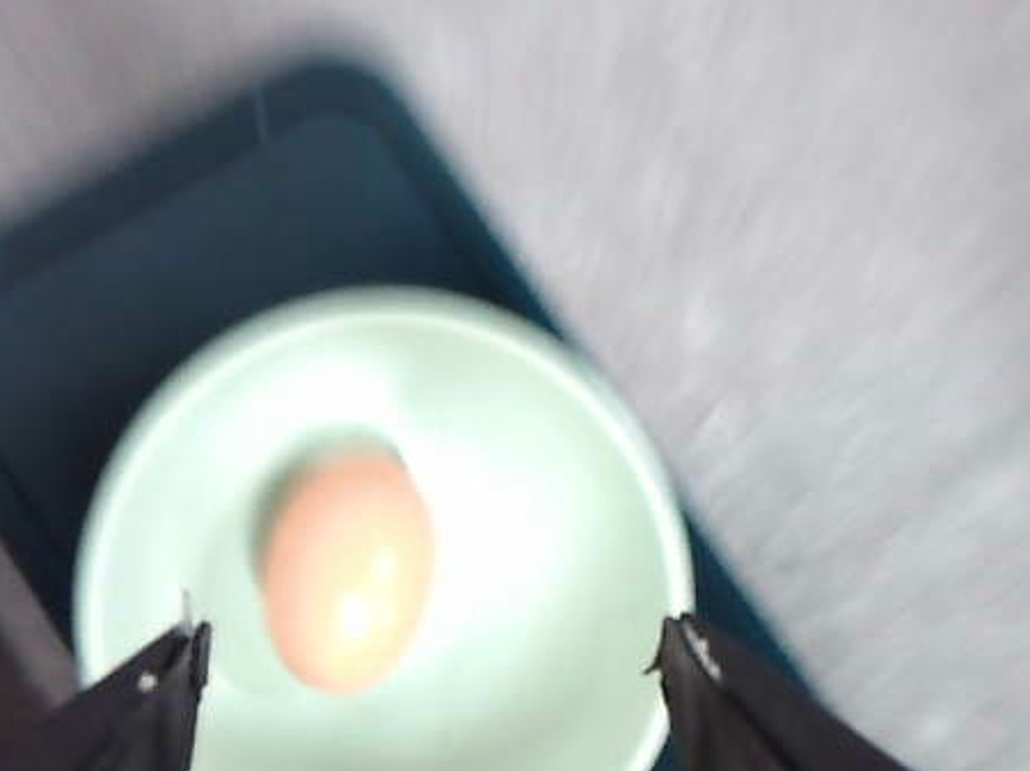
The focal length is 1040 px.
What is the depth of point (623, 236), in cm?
32.5
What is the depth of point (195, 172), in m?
0.31
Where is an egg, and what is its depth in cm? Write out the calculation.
Position in the image: (349, 536)
Opposite edges: (347, 454), (347, 692)
Size in pixels = 692 - 454 = 238 px
Real size ≈ 6.2 cm
Depth = focal length × real size / size in pixels = 1040 × 6.2 / 238 = 27.1 cm
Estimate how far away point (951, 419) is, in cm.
32.4
